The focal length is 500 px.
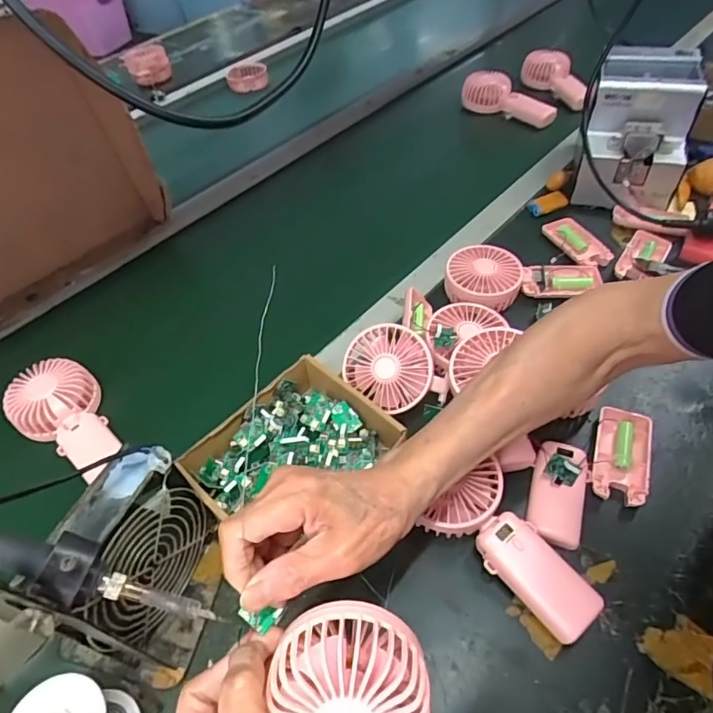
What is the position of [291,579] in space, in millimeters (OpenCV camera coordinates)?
(-36, 124, 277)

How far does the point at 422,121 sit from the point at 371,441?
0.740 metres

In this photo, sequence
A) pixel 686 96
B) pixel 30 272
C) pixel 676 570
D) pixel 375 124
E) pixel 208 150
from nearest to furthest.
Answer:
1. pixel 676 570
2. pixel 686 96
3. pixel 30 272
4. pixel 375 124
5. pixel 208 150

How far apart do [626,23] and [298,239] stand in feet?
1.840

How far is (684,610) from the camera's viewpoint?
1.247ft

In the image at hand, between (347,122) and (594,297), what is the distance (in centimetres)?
69.3

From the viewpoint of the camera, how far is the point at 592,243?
0.639m

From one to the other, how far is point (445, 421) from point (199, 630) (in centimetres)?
25.7

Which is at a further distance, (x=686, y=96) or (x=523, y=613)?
(x=686, y=96)

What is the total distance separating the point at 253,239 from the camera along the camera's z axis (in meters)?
0.851

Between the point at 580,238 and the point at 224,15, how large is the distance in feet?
3.712

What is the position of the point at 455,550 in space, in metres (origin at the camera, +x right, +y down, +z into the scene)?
(0.083, 0.163, 0.419)

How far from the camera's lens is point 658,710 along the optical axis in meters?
0.343

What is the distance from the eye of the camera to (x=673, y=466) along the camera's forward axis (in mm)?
457

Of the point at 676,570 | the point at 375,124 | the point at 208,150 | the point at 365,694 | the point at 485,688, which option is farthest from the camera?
the point at 208,150

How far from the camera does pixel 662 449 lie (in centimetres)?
46.9

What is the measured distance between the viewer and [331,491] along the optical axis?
294 mm

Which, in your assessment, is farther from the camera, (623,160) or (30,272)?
(30,272)

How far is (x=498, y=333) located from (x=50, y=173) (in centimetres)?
60.8

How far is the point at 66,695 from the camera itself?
1.068 feet

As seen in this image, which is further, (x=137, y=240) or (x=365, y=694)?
(x=137, y=240)

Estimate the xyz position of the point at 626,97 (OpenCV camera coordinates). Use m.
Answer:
(0.336, -0.323, 0.622)

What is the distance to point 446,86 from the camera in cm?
104.7
